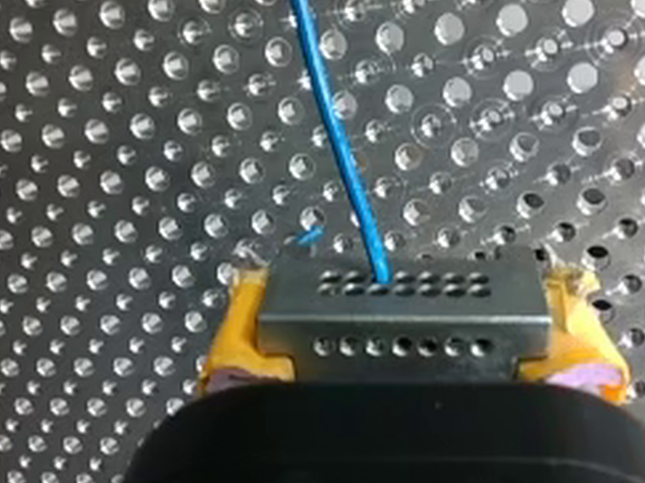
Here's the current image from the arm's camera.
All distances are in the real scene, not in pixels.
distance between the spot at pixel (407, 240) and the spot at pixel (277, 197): 5.0 centimetres
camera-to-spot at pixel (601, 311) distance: 26.4 centimetres
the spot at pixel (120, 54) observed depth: 29.2 centimetres
